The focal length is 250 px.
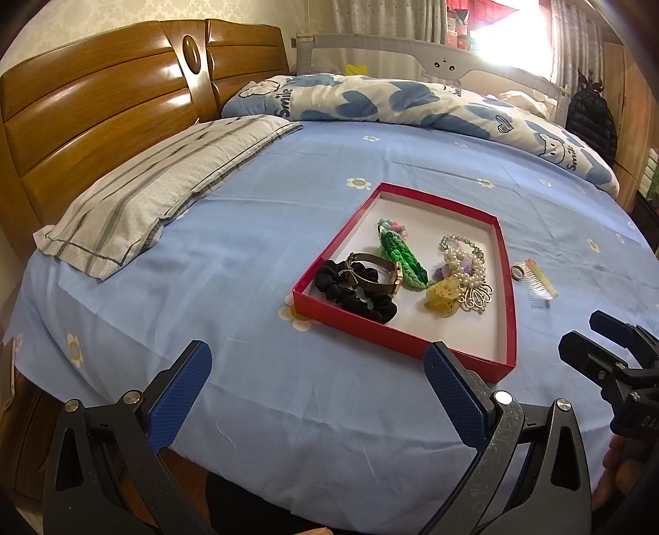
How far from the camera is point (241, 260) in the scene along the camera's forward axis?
0.302 m

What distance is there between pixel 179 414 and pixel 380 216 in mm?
360

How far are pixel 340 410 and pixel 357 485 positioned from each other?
0.204 feet

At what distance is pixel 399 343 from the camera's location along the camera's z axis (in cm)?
19.5

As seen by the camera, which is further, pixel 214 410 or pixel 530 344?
pixel 530 344

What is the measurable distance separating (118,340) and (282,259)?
217 mm

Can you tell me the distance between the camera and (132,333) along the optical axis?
0.213 metres

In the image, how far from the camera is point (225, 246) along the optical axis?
32.3 cm

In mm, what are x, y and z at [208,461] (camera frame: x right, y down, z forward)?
(-84, 147, 141)

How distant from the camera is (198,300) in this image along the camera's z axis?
0.251 metres

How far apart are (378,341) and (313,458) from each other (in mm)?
111

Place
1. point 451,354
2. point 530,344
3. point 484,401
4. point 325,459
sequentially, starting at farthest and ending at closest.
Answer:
point 530,344, point 325,459, point 451,354, point 484,401

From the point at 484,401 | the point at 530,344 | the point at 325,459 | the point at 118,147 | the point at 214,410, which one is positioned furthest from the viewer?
the point at 118,147

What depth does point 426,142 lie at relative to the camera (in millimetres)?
659

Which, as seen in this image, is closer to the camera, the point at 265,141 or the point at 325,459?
the point at 325,459

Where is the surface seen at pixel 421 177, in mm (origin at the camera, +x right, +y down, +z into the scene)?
(219, -198, 480)

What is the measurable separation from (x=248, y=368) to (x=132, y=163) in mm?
677

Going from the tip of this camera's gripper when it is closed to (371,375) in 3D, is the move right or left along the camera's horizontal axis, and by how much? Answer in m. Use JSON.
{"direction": "right", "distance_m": 0.044}

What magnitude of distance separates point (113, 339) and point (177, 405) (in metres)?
0.220

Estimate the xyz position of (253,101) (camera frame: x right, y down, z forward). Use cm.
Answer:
(-23.6, -62.6, 76.6)

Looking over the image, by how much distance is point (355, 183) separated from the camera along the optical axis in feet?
1.477

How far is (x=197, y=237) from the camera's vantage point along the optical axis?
0.343 meters

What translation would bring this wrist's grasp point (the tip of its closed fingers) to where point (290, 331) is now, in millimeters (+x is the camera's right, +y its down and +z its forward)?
(-24, 20, 92)

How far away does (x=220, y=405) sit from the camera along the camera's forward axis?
173mm

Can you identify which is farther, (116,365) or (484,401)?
(116,365)

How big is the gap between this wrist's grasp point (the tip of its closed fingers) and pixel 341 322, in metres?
0.088

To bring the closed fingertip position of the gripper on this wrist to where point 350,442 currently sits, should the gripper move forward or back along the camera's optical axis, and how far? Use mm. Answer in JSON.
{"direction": "forward", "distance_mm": 22}
